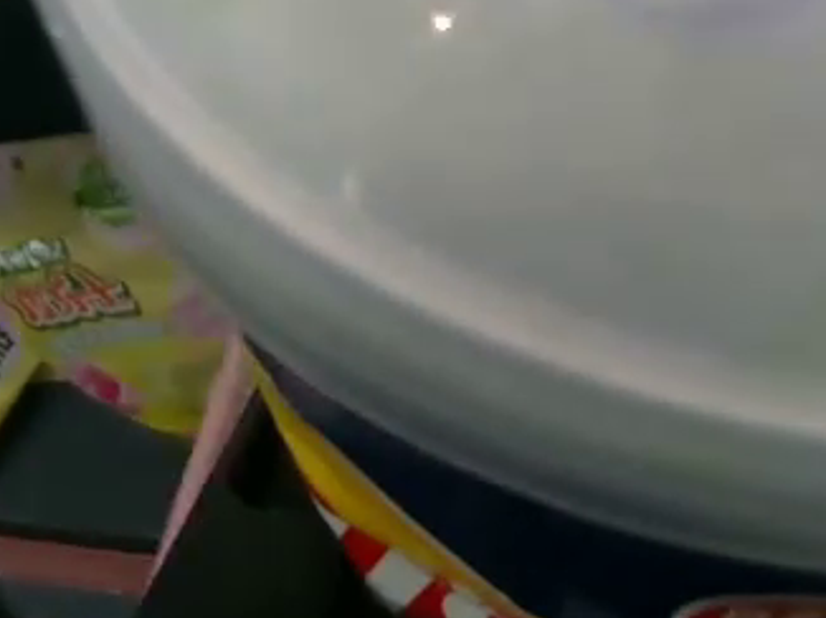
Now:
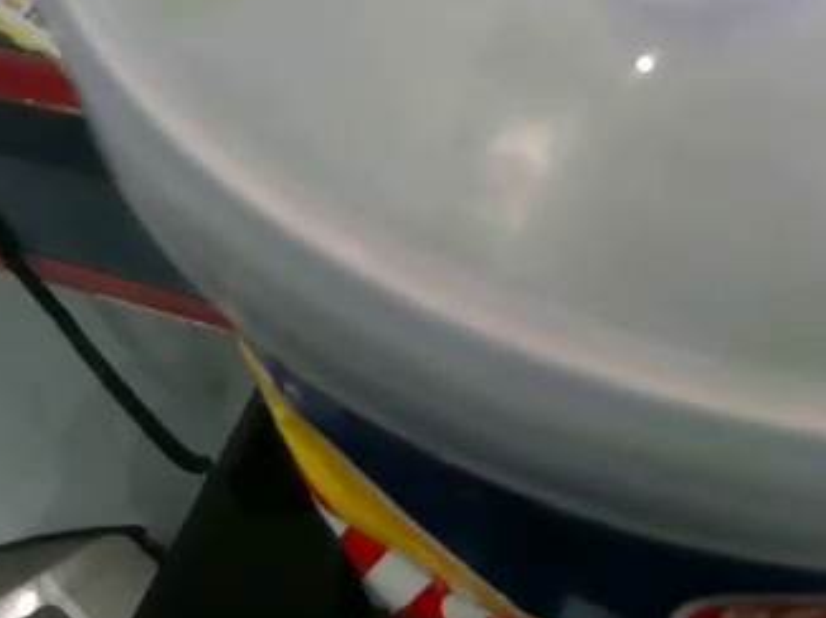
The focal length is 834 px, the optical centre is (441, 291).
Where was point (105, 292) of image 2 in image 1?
out of view
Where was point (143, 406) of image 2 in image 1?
out of view
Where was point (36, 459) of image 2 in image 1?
out of view
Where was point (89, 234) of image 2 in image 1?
[68, 597]
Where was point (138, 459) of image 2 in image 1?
out of view
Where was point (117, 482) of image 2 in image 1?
out of view
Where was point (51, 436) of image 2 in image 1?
out of view
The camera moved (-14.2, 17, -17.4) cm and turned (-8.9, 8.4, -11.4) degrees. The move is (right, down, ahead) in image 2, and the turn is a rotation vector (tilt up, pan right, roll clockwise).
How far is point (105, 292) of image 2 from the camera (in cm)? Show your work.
Same point in image 1: out of view, so can't triangulate
Depth ≈ 104.9 cm
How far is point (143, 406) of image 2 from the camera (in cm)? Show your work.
Same point in image 1: out of view, so can't triangulate
Depth ≈ 108.5 cm
